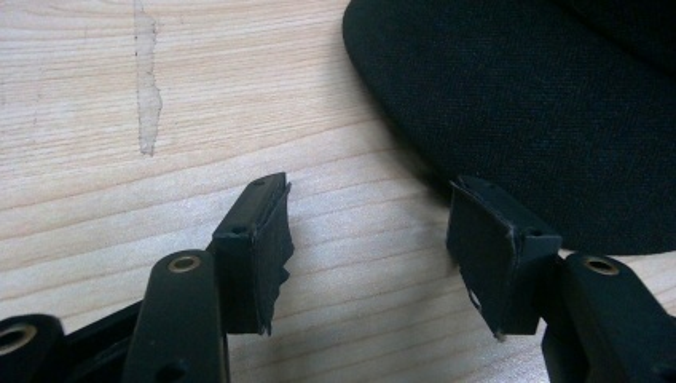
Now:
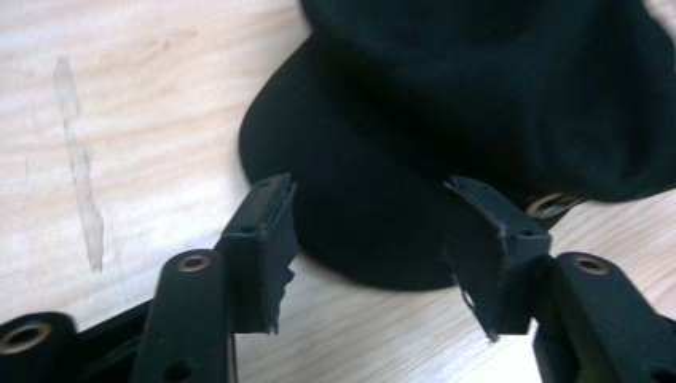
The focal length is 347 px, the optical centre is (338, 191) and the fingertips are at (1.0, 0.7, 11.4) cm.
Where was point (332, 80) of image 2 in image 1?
out of view
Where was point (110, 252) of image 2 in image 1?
[166, 136]
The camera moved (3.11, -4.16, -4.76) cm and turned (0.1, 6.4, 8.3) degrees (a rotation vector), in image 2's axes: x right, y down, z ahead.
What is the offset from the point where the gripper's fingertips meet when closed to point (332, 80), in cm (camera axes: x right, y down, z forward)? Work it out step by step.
In image 1: out of view, so can't triangulate
Depth ≈ 21.2 cm
Right of the camera = (x - centre x) * depth / focal length = (332 - 338) * 21.2 / 347 = -0.4 cm
Down from the camera = (y - centre y) * depth / focal length = (80 - 191) * 21.2 / 347 = -6.8 cm
Offset = (right, down, depth) - fingertips = (-0.4, -6.8, 21.2) - (1.0, 0.7, 11.4) = (-1.4, -7.5, 9.8) cm
Would closing now pinch that exact spot? no
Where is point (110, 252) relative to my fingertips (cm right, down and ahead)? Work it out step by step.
In image 1: (166, 136)
Lens distortion: small
With the camera's turn undone = (166, 136) rotated by (-0.1, -6.4, -8.3) degrees = (108, 163)
Parallax in y = 163 - 252 = -89 px
Pixels from centre = 163 - 191 = -28 px
Depth = (focal length * move down - pixels from centre * move ahead) / parallax = (347 * (-4.16) - (-28) * (-4.76)) / (-89) = (-1443.52 - 133.28) / (-89) = -1576.8 / (-89) = 17.7 cm
Right of the camera = (x - centre x) * depth / focal length = (110 - 338) * 17.7 / 347 = -11.6 cm
Down from the camera = (y - centre y) * depth / focal length = (252 - 191) * 17.7 / 347 = 3.1 cm
Offset = (right, down, depth) - fingertips = (-11.6, 3.1, 17.7) - (1.0, 0.7, 11.4) = (-12.6, 2.4, 6.3) cm
Would closing now pinch that exact spot? no
